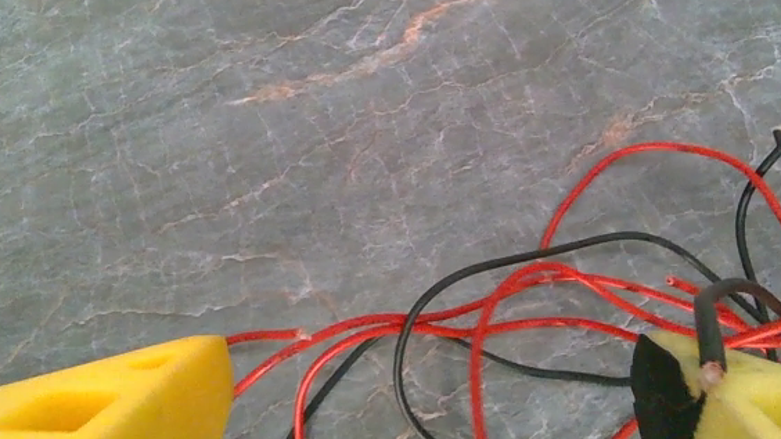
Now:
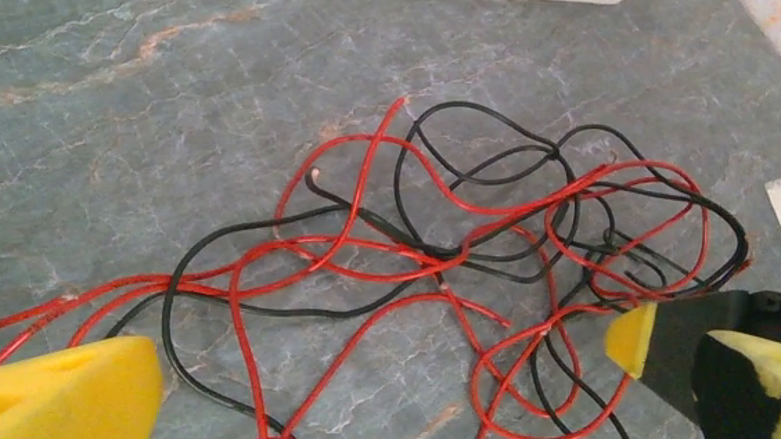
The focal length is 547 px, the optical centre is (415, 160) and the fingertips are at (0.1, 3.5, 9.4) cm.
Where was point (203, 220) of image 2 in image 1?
[456, 236]
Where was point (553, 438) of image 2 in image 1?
out of view
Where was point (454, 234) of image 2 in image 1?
out of view
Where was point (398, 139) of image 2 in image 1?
[718, 143]
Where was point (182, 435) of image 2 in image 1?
out of view
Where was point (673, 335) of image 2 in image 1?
out of view
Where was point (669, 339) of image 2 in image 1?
out of view
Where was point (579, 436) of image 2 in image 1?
out of view
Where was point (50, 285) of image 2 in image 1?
[303, 293]
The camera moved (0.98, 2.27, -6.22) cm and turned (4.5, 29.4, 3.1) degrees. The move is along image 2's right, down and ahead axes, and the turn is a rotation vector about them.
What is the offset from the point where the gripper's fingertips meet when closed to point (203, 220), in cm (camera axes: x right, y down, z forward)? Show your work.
In image 1: (456, 236)
Lens distortion: small
With the camera's turn undone = (456, 236) rotated by (-4.5, -29.4, -3.1) degrees = (163, 297)
Parallax in y = 297 - 220 = 77 px
Pixels from centre = 297 - 160 = 137 px
Depth = (focal length · move down - pixels from centre · move ahead) / parallax = (547 · 2.27 - 137 · (-6.22)) / 77 = (1241.69 - (-852.14)) / 77 = 2093.83 / 77 = 27.2 cm
Right of the camera = (x - centre x) · depth / focal length = (203 - 415) · 27.2 / 547 = -10.5 cm
Down from the camera = (y - centre y) · depth / focal length = (220 - 160) · 27.2 / 547 = 3.0 cm
Offset = (right, down, depth) - fingertips = (-10.5, 3.0, 27.2) - (0.1, 3.5, 9.4) = (-10.6, -0.5, 17.8) cm
Between the fingers? no
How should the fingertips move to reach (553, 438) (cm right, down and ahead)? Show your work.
In image 1: out of view, so can't triangulate
Estimated depth ≈ 27.5 cm
Right of the camera = (x - centre x) · depth / focal length = (553 - 415) · 27.5 / 547 = 6.9 cm
Down from the camera = (y - centre y) · depth / focal length = (438 - 160) · 27.5 / 547 = 14.0 cm
Offset = (right, down, depth) - fingertips = (6.9, 14.0, 27.5) - (0.1, 3.5, 9.4) = (6.8, 10.5, 18.1) cm
Between the fingers? no
